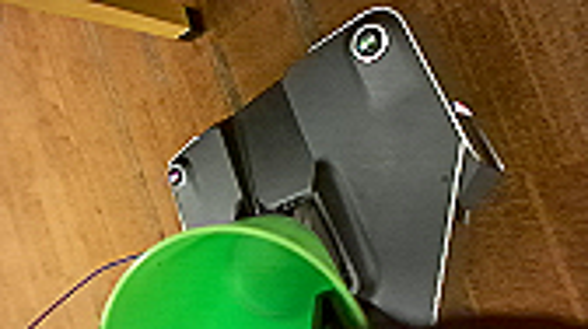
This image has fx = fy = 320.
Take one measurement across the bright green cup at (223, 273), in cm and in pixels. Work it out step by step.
True size ≈ 8.8 cm
Endpoints: (124, 273), (337, 273)
Size in pixels = 337 - 124 = 213 px
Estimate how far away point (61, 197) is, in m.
1.75
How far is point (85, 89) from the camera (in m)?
1.44
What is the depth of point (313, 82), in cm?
54.7
